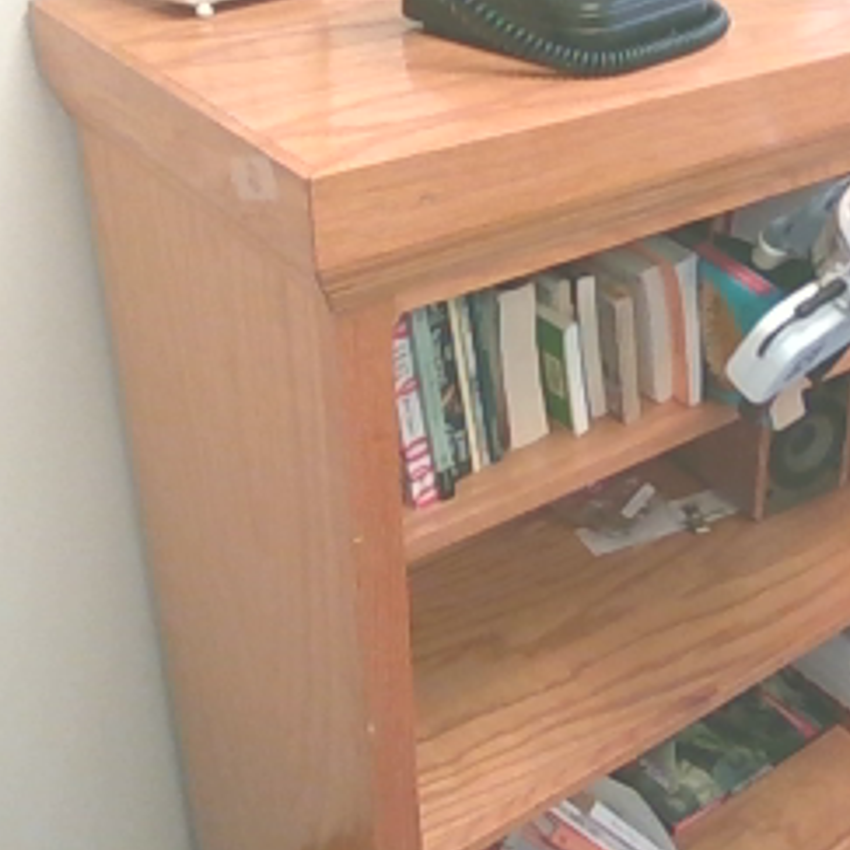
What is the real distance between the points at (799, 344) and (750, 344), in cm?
3.7
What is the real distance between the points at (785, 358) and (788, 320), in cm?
3.1
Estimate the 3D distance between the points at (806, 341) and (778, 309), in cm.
2.8
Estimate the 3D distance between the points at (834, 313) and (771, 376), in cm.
6.0
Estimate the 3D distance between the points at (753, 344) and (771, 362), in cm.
1.7
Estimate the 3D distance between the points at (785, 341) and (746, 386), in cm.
5.3
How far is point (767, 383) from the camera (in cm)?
94.8
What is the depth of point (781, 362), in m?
0.93
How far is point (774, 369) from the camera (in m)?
0.94
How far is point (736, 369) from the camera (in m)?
0.96
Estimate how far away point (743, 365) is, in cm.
95.7
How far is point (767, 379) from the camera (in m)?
0.95
